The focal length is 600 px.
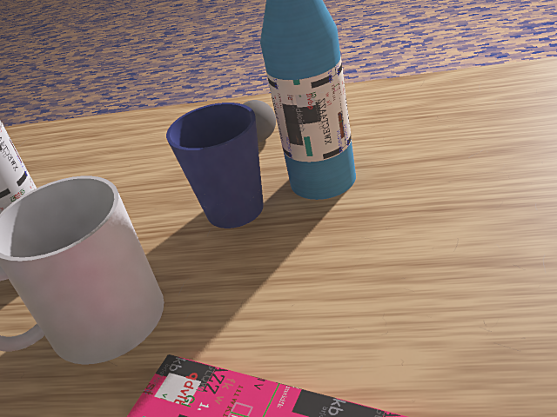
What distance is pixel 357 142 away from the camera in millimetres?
579

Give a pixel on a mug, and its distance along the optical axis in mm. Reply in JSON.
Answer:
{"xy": [76, 281], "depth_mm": 372}

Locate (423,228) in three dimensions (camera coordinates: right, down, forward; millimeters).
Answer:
(113, 15, 465)

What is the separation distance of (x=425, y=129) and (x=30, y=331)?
38.9cm

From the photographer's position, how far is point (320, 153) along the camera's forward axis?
48.9 centimetres

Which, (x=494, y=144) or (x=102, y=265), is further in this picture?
(x=494, y=144)

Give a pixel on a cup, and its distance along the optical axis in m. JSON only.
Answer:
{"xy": [221, 165], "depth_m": 0.461}

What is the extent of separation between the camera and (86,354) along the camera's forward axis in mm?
410

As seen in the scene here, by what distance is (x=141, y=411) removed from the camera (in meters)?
0.37

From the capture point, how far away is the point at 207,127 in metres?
0.51

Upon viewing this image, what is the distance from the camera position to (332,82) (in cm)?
45.9

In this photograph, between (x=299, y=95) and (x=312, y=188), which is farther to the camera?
(x=312, y=188)

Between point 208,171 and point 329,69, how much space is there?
12.1 centimetres

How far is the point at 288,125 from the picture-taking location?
481 millimetres

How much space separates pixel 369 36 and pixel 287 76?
2512 millimetres

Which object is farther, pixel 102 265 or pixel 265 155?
pixel 265 155

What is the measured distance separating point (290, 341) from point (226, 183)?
14.1cm

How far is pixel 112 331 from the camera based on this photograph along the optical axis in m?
0.40

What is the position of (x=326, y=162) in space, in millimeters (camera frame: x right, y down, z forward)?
(40, -39, 495)
